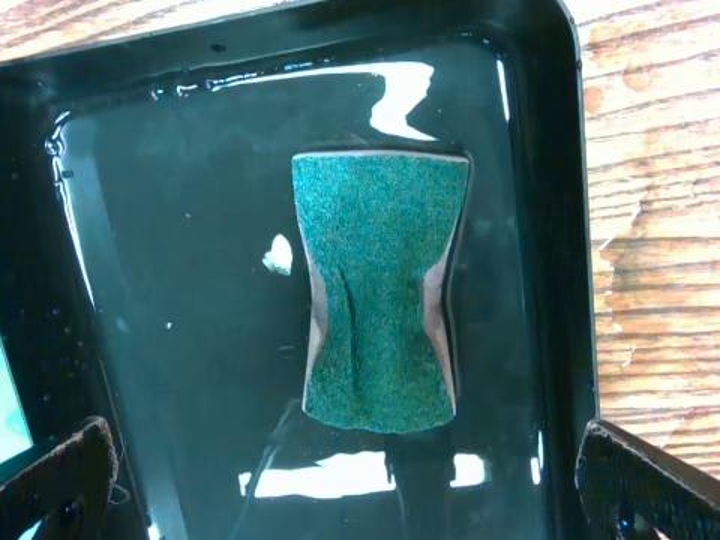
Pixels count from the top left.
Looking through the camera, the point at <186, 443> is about 0.204 m away.
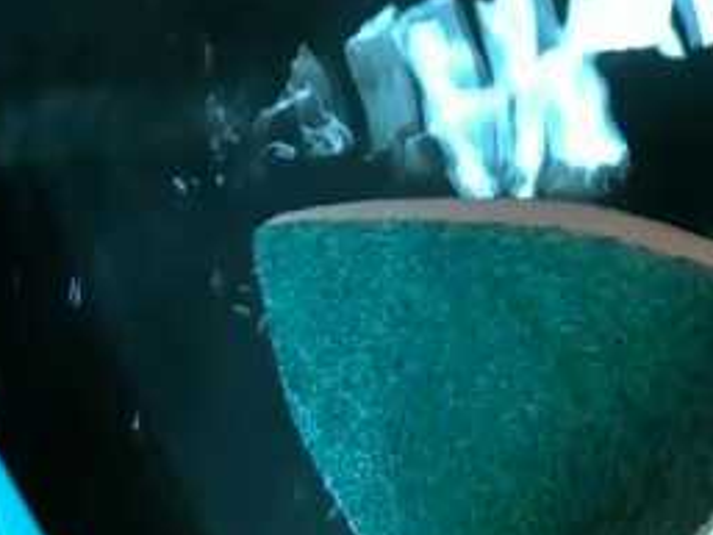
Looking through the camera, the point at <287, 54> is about 0.205 m away.
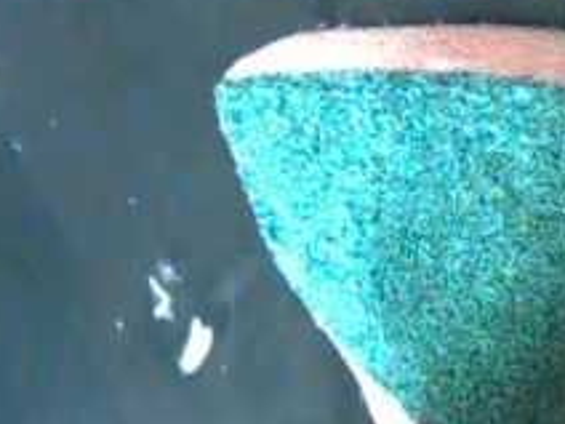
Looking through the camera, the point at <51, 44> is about 0.122 m away.
